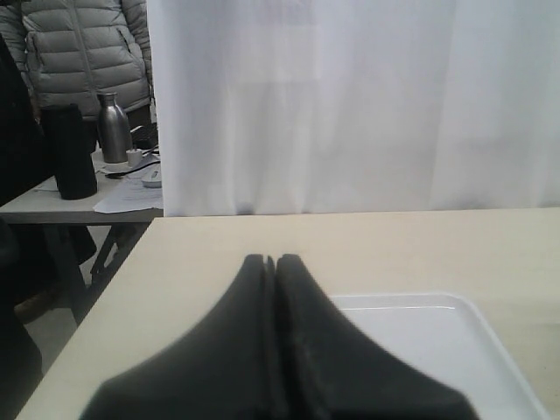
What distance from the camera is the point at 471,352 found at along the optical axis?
0.402m

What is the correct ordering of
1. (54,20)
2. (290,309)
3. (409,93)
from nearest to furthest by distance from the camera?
(290,309) → (409,93) → (54,20)

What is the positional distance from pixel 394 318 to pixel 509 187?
35.7 centimetres

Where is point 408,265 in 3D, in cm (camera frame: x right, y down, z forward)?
(16.3, 9.4, 54.4)

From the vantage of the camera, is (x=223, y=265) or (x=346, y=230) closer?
(x=223, y=265)

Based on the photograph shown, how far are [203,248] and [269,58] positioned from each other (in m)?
0.281

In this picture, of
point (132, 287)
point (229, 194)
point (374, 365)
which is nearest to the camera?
point (374, 365)

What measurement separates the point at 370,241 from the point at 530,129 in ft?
0.958

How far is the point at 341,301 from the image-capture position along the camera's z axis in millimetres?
472

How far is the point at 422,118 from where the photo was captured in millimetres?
630

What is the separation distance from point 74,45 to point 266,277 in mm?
1455

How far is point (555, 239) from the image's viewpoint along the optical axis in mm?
589

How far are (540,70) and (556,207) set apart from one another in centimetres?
21.7

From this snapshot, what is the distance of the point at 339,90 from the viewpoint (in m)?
0.614

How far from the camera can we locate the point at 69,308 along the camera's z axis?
1.100 metres

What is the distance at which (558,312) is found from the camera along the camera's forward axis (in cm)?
45.0

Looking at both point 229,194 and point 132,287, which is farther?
point 229,194

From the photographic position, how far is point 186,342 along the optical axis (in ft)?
0.232

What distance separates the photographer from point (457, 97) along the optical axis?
2.030ft

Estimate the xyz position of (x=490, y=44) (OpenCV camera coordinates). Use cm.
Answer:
(28.8, -19.9, 59.0)

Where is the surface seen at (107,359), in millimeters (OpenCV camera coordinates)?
(-164, 162, 418)

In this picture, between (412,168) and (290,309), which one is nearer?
(290,309)

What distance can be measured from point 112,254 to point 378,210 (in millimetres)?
605
